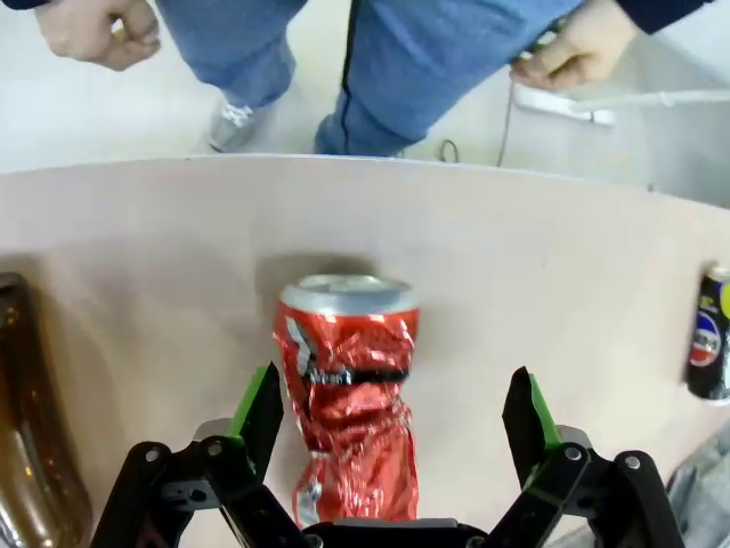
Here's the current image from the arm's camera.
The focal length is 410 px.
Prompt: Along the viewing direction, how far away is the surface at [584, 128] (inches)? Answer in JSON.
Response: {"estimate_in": 40.3}

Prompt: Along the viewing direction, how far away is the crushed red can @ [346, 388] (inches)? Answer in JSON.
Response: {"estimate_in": 5.1}

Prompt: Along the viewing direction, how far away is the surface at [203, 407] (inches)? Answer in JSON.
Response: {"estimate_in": 6.2}

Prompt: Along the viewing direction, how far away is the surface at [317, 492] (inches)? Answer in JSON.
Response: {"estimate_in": 5.4}

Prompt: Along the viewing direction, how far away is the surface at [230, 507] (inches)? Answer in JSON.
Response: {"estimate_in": 3.1}

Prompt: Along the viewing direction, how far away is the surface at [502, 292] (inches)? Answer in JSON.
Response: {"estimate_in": 7.7}

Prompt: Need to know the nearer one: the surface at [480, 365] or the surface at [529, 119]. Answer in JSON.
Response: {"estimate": "surface at [480, 365]"}

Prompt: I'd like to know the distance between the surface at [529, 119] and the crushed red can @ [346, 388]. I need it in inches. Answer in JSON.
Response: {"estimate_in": 40.9}

